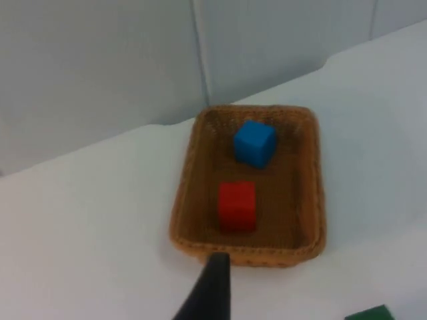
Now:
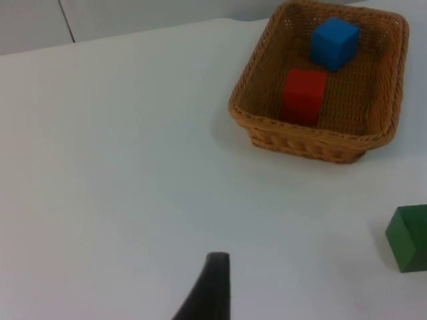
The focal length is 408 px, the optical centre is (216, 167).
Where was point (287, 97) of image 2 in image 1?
[223, 213]
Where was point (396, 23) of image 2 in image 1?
[306, 117]
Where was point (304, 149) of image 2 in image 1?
[248, 263]
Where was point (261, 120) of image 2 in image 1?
[202, 247]
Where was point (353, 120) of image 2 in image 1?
[287, 218]
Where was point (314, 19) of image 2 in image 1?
[232, 119]
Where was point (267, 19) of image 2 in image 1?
[189, 119]
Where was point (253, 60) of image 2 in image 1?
[184, 179]
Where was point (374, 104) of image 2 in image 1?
[302, 201]
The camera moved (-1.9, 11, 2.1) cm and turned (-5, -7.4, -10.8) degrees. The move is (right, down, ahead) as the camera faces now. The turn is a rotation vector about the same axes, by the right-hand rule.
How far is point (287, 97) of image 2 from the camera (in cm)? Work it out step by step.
Match in image 1: (223, 213)
Lens distortion: small
With the camera's turn undone = (223, 213) rotated by (5, 7.4, 10.8) degrees = (270, 183)
Parallax in y = 183 - 97 = 86 px
Pixels from centre = 183 - 167 = 16 px
Depth = (focal length * move down - pixels from centre * move ahead) / parallax = (408 * 11 - 16 * 2.1) / 86 = (4488 - 33.6) / 86 = 4454.4 / 86 = 51.8 cm
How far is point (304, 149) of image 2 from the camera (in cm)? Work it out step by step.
Match in image 1: (248, 263)
Lens distortion: small
With the camera's turn undone = (248, 263) rotated by (5, 7.4, 10.8) degrees = (285, 237)
Parallax in y = 237 - 149 = 88 px
Pixels from centre = 237 - 167 = 70 px
Depth = (focal length * move down - pixels from centre * move ahead) / parallax = (408 * 11 - 70 * 2.1) / 88 = (4488 - 147) / 88 = 4341 / 88 = 49.3 cm
